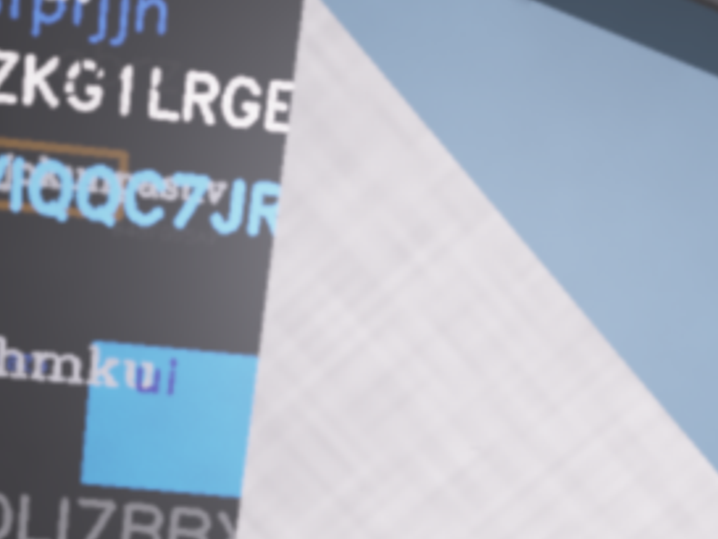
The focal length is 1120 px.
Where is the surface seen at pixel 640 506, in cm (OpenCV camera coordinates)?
(7.3, 6.2, 30.3)

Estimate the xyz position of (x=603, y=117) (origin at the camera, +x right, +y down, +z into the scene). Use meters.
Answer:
(0.057, -0.035, 0.282)

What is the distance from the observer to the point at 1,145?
247mm

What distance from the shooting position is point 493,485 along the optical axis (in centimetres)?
29.5

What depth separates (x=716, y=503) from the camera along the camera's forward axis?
1.004 feet

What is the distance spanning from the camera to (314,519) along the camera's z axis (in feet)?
0.944

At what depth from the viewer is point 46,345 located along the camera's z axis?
0.842ft

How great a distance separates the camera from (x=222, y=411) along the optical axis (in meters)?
0.267

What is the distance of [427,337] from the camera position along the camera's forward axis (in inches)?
11.18

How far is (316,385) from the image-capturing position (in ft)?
0.923

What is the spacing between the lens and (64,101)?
248 millimetres
